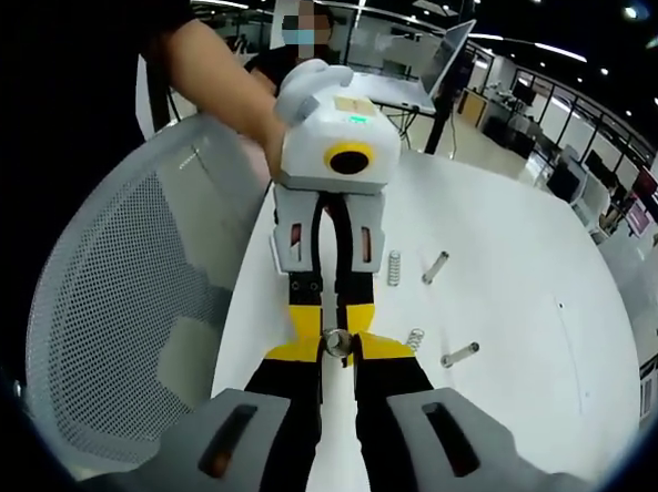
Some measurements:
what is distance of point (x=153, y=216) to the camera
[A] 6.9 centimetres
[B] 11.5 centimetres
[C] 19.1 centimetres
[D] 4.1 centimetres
[C] 19.1 centimetres

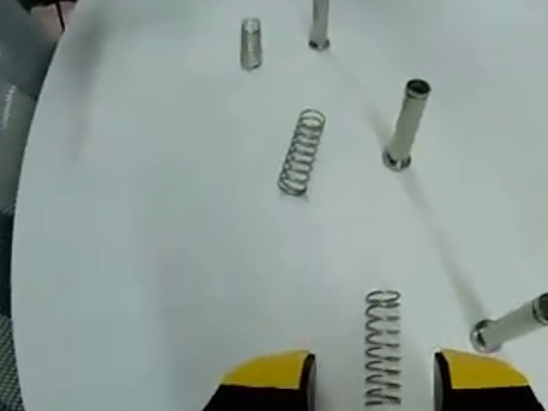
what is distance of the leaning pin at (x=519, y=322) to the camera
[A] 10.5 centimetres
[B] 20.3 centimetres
[A] 10.5 centimetres

